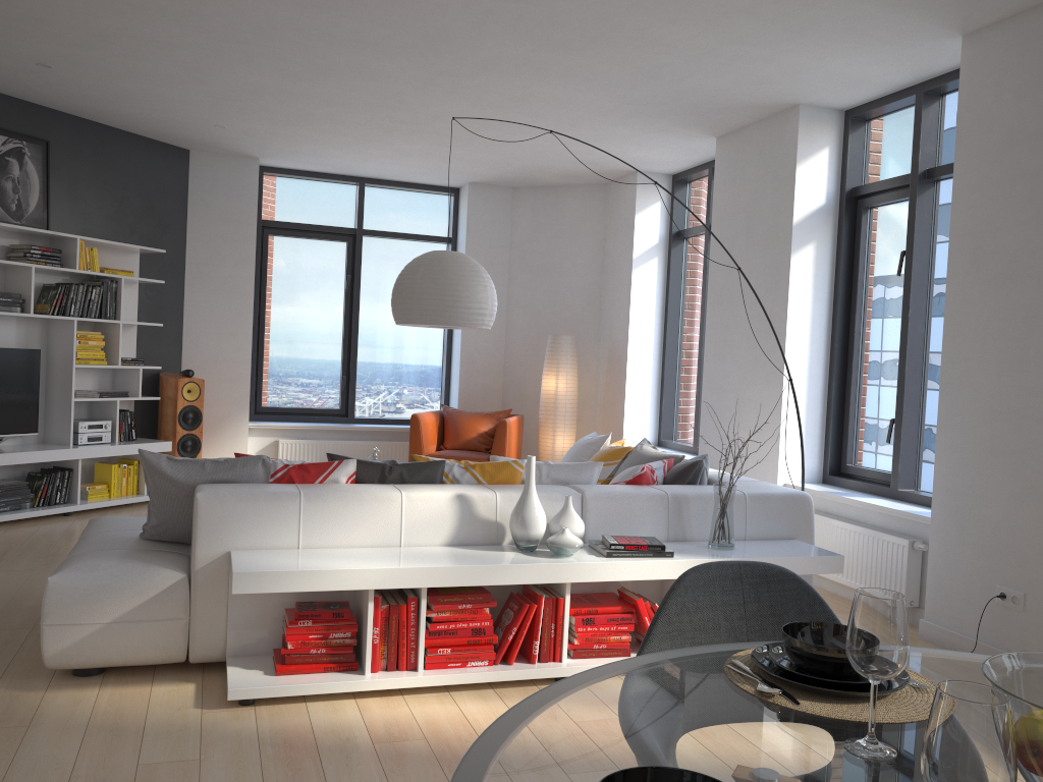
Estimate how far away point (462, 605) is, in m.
3.62
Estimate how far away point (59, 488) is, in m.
6.58
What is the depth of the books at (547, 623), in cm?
374.6
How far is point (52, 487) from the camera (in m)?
6.56
